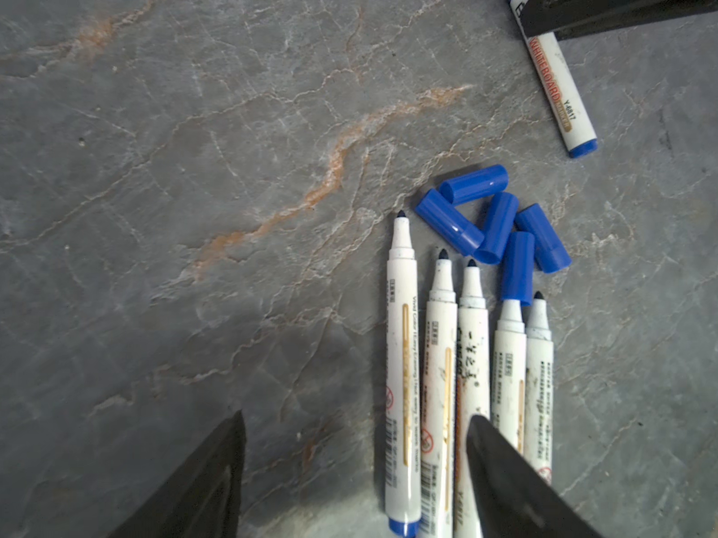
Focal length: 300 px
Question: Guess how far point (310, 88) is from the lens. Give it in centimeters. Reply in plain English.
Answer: The depth of point (310, 88) is 14.7 cm.

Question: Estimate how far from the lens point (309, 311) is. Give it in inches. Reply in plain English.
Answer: In this image, the depth of point (309, 311) is roughly 5.2 in.

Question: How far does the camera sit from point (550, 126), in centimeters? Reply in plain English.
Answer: Seen from the camera, point (550, 126) lies at a depth of 19.0 cm.

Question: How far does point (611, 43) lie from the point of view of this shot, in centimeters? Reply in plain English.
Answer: Point (611, 43) sits 21.9 cm from the camera.

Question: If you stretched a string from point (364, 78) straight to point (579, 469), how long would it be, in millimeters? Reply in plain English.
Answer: The actual distance between point (364, 78) and point (579, 469) is close to 218 mm.

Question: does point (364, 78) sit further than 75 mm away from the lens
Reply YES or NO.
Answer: YES

